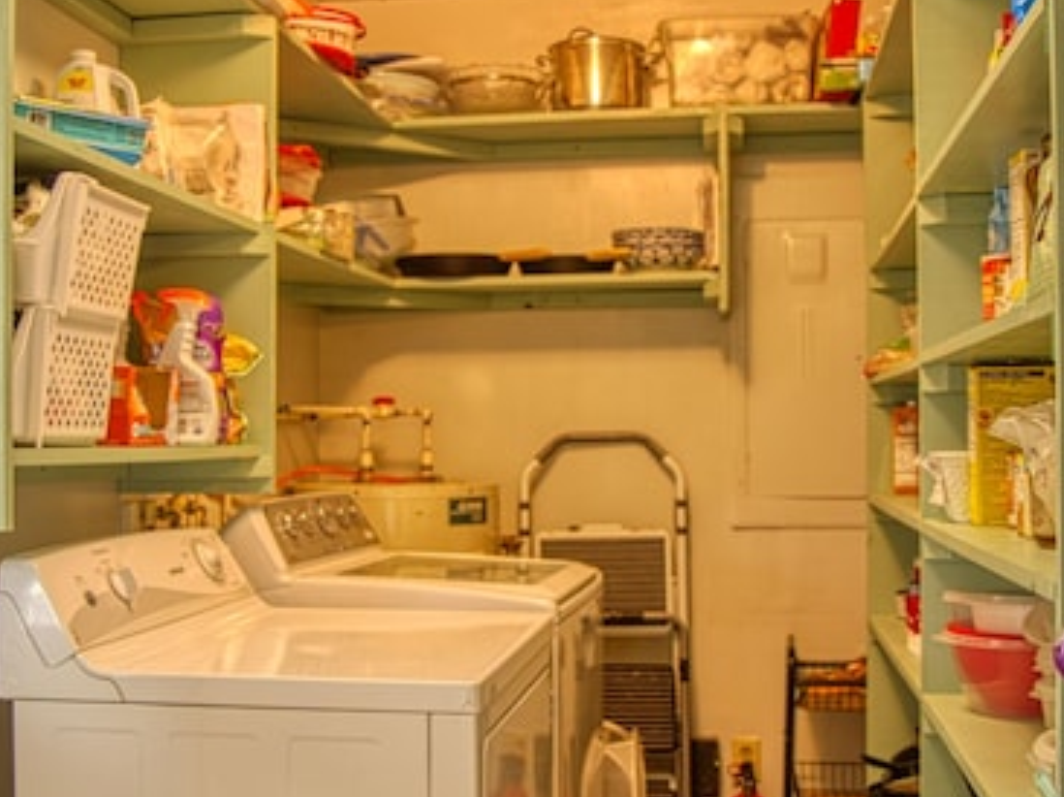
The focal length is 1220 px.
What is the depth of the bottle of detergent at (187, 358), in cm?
202.3
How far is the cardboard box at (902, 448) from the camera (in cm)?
270.3
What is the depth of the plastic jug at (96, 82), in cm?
169.8
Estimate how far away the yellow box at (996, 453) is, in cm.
180.9
